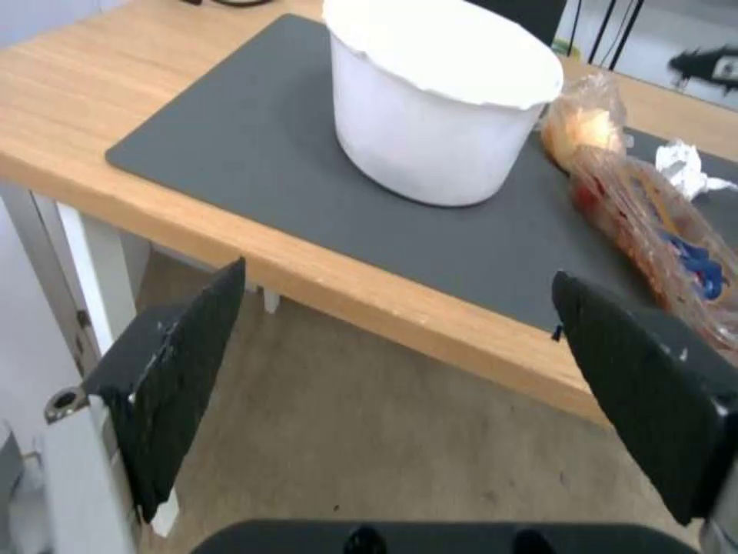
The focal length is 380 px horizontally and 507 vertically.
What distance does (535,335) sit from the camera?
0.904ft

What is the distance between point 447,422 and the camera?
1113 mm

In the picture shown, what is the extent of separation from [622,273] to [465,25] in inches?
10.43

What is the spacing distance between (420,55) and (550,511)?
0.97 m

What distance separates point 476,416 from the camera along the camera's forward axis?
3.735 feet

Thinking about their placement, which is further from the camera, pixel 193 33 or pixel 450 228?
pixel 193 33

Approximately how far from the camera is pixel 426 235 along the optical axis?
323 mm

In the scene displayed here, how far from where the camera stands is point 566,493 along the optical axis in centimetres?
104.0

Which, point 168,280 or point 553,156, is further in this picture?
point 168,280

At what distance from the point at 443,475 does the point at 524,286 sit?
32.20 inches

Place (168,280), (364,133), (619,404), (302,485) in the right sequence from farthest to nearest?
(168,280) → (302,485) → (364,133) → (619,404)

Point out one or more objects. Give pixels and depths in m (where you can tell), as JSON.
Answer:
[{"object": "white bowl", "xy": [438, 100], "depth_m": 0.273}, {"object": "crumpled tissue", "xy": [682, 168], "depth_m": 0.411}, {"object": "clear clamshell tray", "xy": [661, 231]}]

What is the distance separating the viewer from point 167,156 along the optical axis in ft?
1.05

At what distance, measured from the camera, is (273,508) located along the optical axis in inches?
36.25

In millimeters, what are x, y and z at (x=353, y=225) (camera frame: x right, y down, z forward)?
(-12, -33, 314)

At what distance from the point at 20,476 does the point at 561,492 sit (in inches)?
48.14

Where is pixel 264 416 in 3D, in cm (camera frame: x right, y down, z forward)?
(-29.1, 29.2, 105.7)

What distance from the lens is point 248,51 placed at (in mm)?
460
